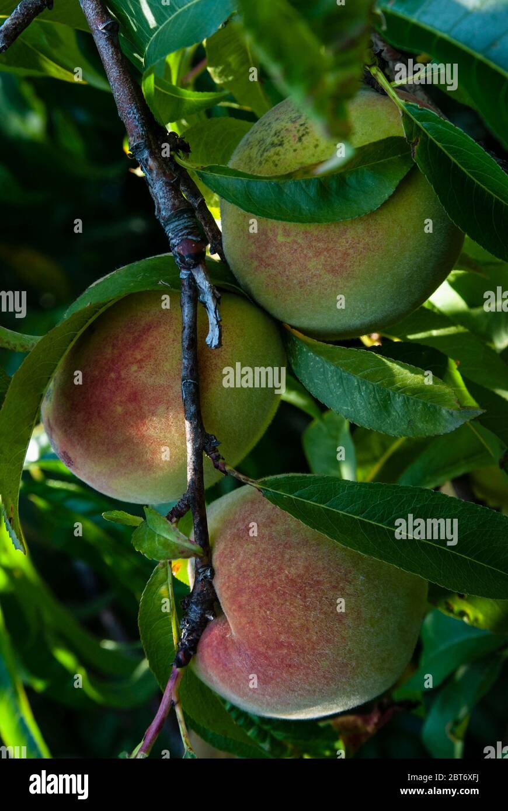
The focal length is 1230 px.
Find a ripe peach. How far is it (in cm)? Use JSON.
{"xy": [343, 248], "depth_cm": 36.5}
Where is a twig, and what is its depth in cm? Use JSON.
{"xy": [194, 486], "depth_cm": 35.7}
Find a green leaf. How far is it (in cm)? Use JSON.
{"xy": [320, 189], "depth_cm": 35.6}
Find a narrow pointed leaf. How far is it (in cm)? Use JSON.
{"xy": [375, 388], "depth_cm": 37.0}
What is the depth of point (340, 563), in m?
0.378
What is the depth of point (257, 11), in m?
0.222
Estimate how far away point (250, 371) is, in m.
0.382
